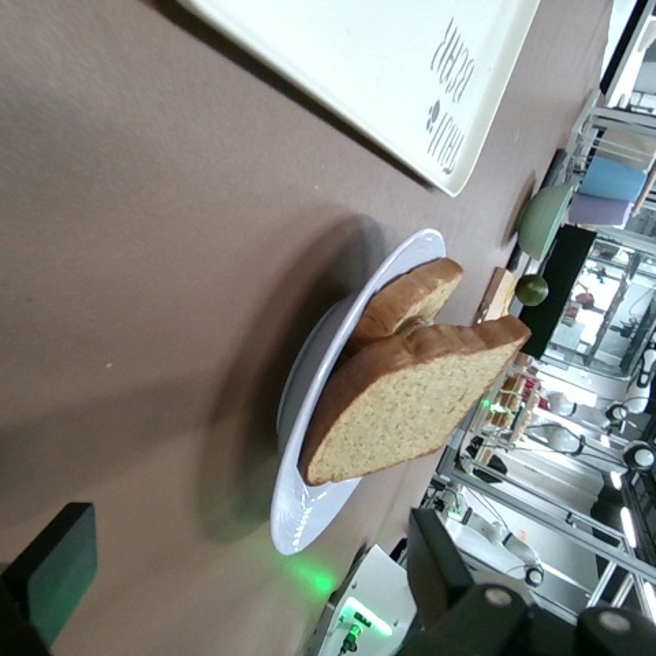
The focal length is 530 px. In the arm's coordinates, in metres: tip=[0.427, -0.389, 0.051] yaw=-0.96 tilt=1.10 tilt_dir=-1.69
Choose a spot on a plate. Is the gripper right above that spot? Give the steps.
Plate: pixel (304, 509)
Where the gripper would land: (117, 446)
Gap right in the picture ≈ 0.086 m
Gap up in the picture ≈ -0.142 m
Picture right, in the arm's axes = (cos(yaw), sin(yaw)) = (cos(-0.96), sin(-0.96)) = (0.574, -0.819)
Picture up, in the arm's axes = (-sin(yaw), cos(yaw)) = (0.819, 0.574)
Move = gap right × picture right + gap up × picture up = 0.086 × (0.574, -0.819) + (-0.142) × (0.819, 0.574) = (-0.067, -0.152) m
New position = tip + move = (0.427, -0.389) + (-0.067, -0.152) = (0.360, -0.541) m
Length of the move = √((-0.067)² + (-0.152)²) = 0.166 m
Lined up (within 0.02 m)? 0.166 ≥ 0.02, so no
